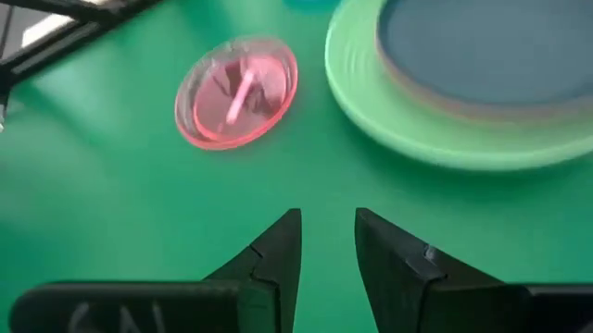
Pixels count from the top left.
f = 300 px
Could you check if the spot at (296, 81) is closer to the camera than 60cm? Yes
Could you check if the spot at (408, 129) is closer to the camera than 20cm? No
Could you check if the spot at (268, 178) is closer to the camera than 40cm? Yes
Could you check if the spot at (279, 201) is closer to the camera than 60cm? Yes
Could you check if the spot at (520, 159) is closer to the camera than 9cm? No
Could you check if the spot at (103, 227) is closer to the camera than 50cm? Yes
